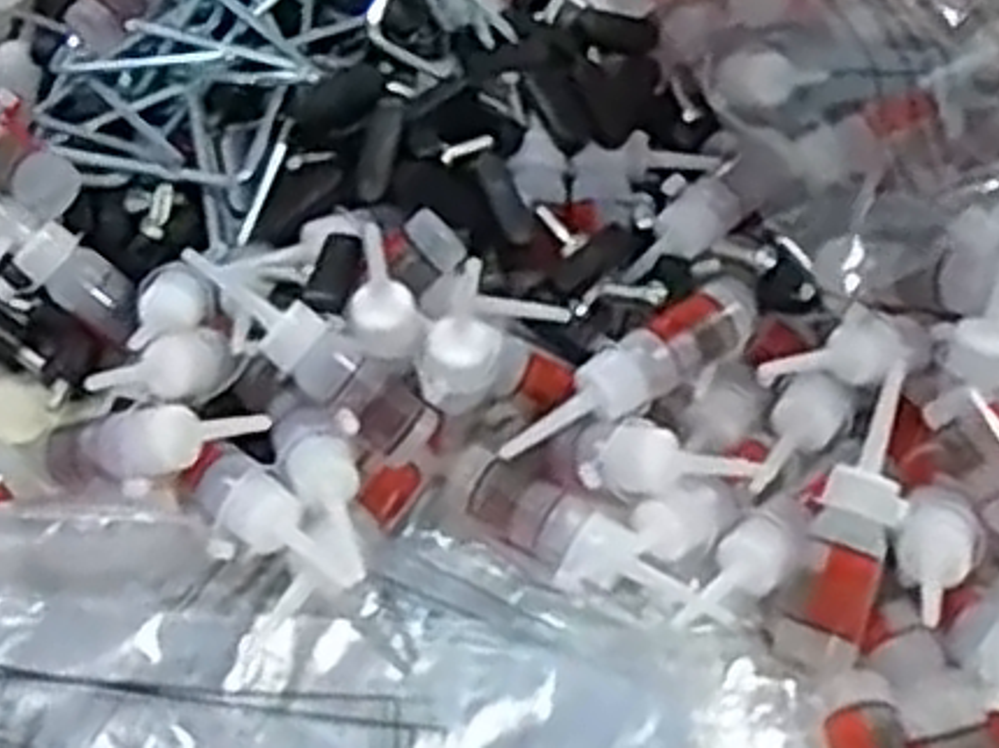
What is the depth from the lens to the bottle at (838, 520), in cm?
47.8
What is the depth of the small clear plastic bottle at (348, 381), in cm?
50.2
